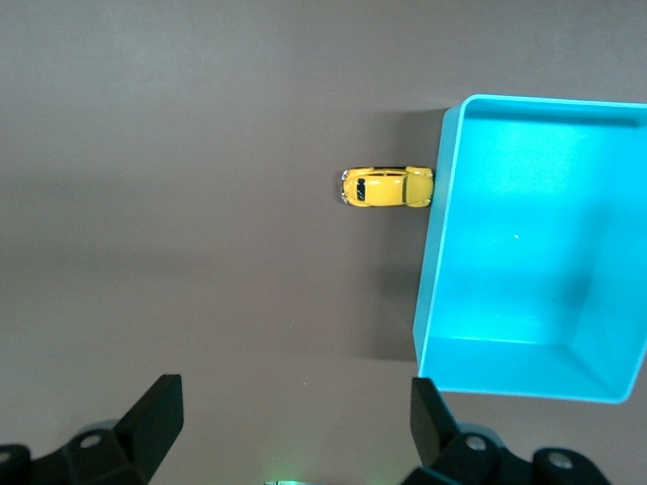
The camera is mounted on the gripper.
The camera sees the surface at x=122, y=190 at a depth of 487 mm.
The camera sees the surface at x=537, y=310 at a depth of 517 mm.
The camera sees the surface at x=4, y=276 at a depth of 532 mm.
